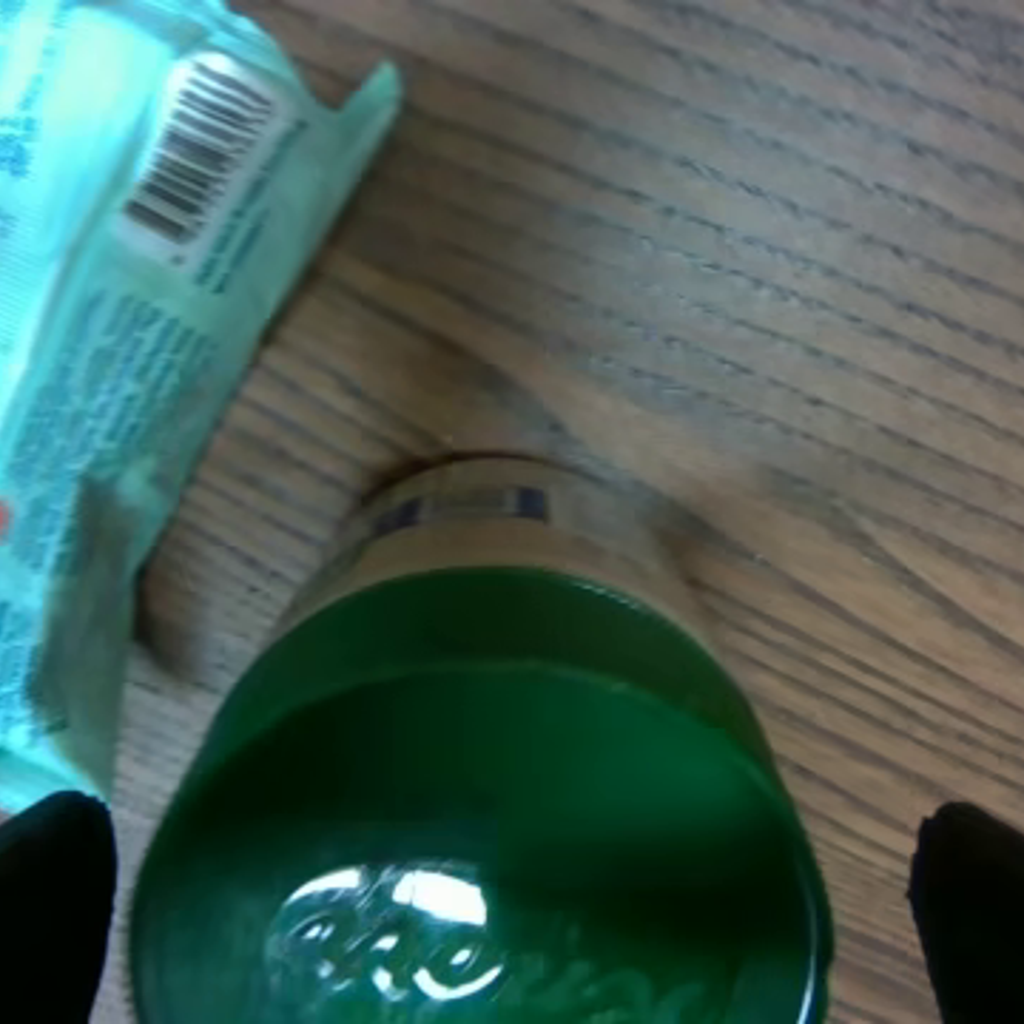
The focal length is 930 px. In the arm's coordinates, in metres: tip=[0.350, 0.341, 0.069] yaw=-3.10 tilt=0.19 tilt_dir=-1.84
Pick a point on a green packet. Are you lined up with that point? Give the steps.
Green packet: at (41, 180)
Where the gripper would land: (532, 847)
Offset right in the picture ~ -0.064 m
Offset up in the picture ~ 0.070 m
Picture right, in the arm's axes = (cos(yaw), sin(yaw)) = (cos(-3.10), sin(-3.10)) = (-0.999, -0.042)
Picture up, in the arm's axes = (-sin(yaw), cos(yaw)) = (0.042, -0.999)
Move = offset right * picture right + offset up * picture up = -0.064 * (-0.999, -0.042) + 0.070 * (0.042, -0.999) = (0.067, -0.067) m
Goal = tip + move = (0.350, 0.341) + (0.067, -0.067) = (0.417, 0.274) m
Distance to move = sqrt(0.067**2 + (-0.067)**2) = 0.095 m
Lined up (within 0.02 m)? 0.095 >= 0.02, so no
